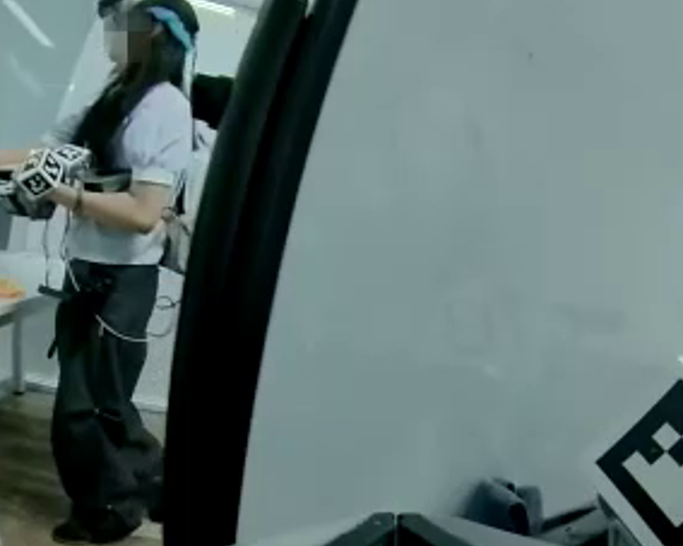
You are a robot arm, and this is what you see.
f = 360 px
Measure the straight-line distance from the spot at x=578, y=393 to the spot at x=316, y=434. Use cm.
20.2 centimeters
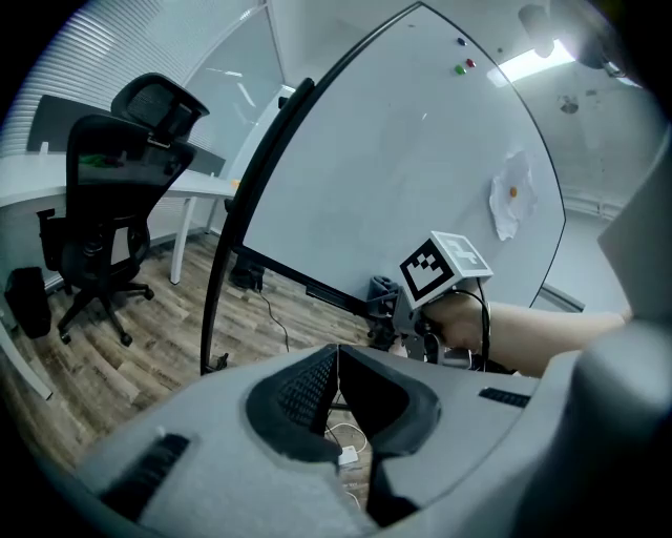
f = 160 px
Measure the straight-line distance from the spot at x=193, y=313 to the spot at x=216, y=209. Use cm.
160.3 centimeters
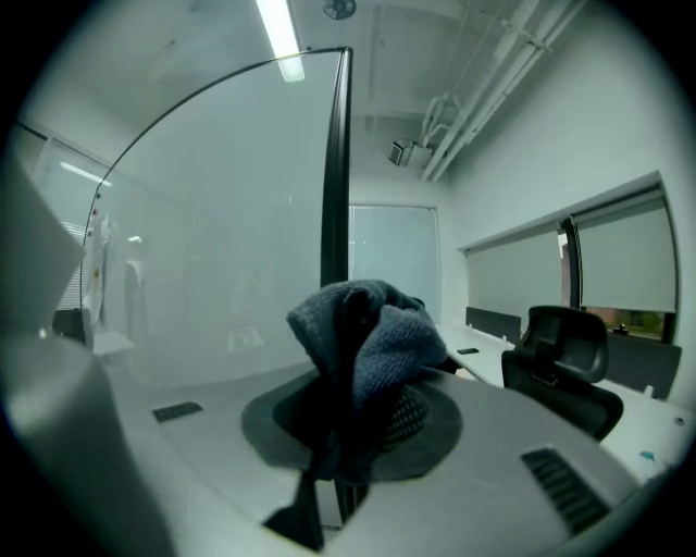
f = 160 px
Measure the straight-line distance from the spot at x=489, y=376 to the spot at x=492, y=317. Use cm.
85.5 centimeters
